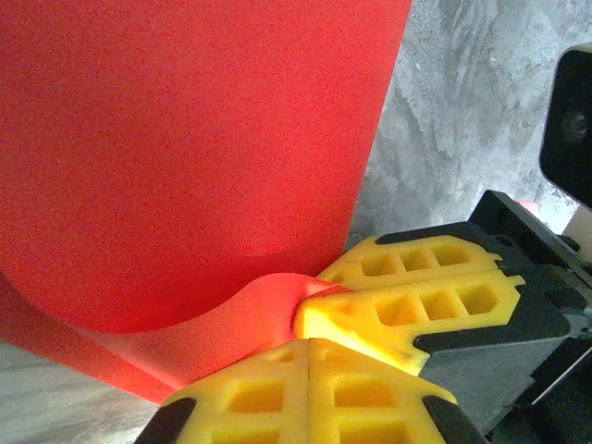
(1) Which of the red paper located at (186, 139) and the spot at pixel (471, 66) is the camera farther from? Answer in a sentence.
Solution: Comparing the red paper located at (186, 139) with the spot at pixel (471, 66), the object at greater depth is the spot at pixel (471, 66).
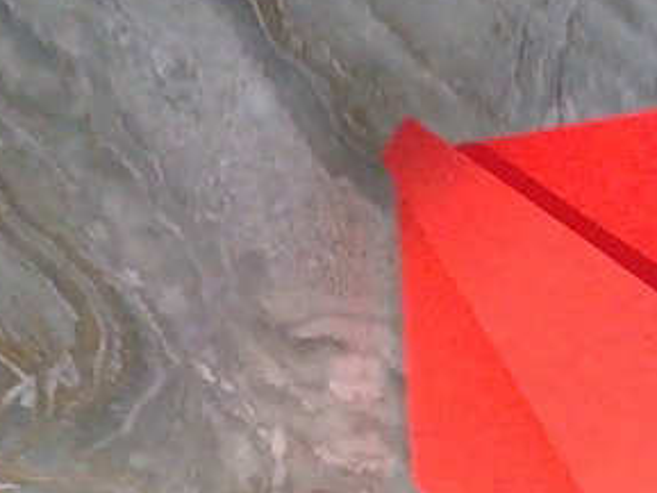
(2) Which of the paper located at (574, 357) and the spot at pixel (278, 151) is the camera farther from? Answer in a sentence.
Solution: Comparing the paper located at (574, 357) with the spot at pixel (278, 151), the object at greater depth is the spot at pixel (278, 151).
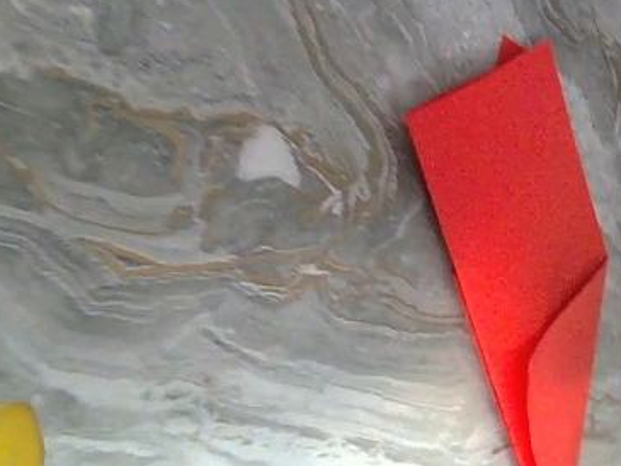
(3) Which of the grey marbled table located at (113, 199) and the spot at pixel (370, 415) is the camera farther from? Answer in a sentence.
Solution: Comparing the grey marbled table located at (113, 199) with the spot at pixel (370, 415), the object at greater depth is the spot at pixel (370, 415).
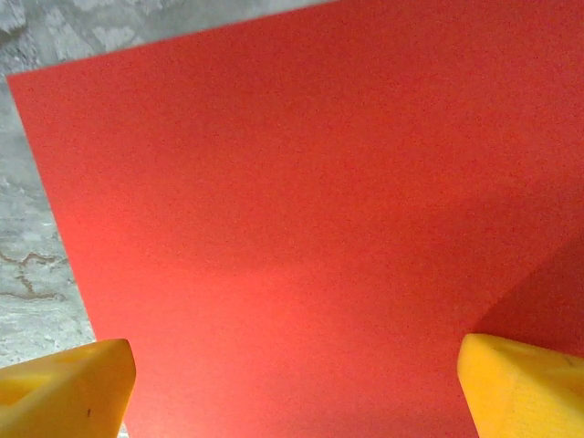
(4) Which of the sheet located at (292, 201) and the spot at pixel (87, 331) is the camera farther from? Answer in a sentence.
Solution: Comparing the sheet located at (292, 201) with the spot at pixel (87, 331), the object at greater depth is the spot at pixel (87, 331).
